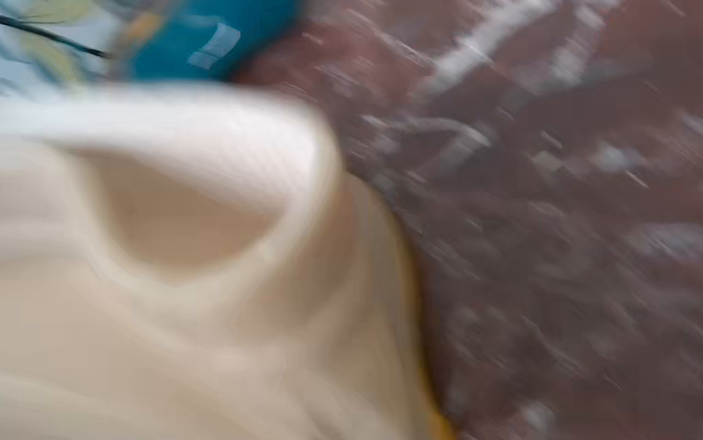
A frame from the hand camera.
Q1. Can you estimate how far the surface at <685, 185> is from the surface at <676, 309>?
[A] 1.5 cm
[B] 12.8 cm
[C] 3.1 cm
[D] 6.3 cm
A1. [D]

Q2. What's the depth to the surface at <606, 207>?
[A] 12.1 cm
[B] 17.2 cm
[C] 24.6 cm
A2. [C]

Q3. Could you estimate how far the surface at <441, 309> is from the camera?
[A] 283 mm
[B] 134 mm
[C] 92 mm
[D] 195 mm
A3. [A]

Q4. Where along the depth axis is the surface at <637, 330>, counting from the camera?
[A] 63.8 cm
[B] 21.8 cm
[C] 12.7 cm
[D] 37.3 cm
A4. [B]

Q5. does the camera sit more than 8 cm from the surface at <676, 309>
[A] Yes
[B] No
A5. [A]

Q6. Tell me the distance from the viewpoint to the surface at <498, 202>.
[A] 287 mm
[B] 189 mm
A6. [A]

